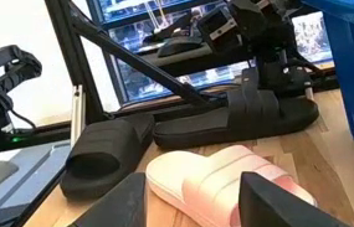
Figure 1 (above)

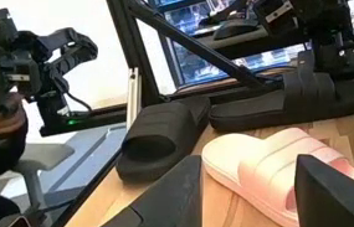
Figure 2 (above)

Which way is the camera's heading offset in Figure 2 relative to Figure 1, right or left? left
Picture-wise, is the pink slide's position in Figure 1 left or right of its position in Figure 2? left
